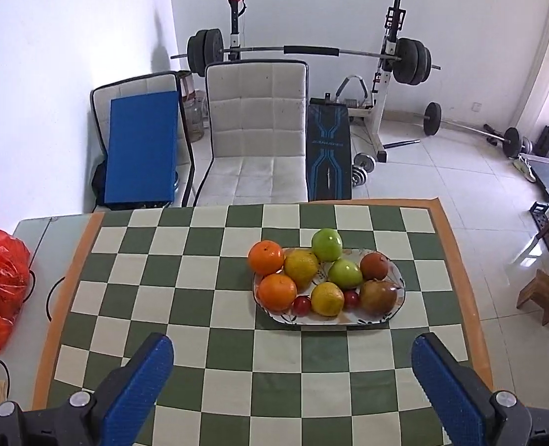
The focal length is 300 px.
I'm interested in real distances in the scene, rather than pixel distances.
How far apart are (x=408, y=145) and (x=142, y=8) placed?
6.823ft

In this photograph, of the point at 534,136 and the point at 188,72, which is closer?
the point at 188,72

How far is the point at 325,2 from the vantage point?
1666mm

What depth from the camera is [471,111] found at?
2185 mm

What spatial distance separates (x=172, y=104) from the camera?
1.049 meters

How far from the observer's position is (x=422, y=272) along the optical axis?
559 mm

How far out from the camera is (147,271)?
57.4cm

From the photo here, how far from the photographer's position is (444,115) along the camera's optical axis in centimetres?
227.4

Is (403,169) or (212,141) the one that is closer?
(212,141)

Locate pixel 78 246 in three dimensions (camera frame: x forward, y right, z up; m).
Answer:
(0.619, -0.476, -0.047)

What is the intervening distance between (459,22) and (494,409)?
2596mm

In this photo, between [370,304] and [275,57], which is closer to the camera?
[370,304]

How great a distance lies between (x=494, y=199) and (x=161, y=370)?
231.7cm

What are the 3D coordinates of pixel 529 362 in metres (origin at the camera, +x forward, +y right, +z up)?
(0.986, 1.279, -0.672)

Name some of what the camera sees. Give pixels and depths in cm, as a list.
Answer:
- padded chair [256, 135]: 123.0 cm
- oval patterned plate [340, 321]: 47.9 cm
- wooden stool [543, 294]: 105.9 cm
- green-and-cream checkered table [268, 401]: 41.2 cm

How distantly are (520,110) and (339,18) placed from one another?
187.4 centimetres

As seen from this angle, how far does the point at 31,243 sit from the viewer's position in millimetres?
633

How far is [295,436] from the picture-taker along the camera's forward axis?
0.373 metres
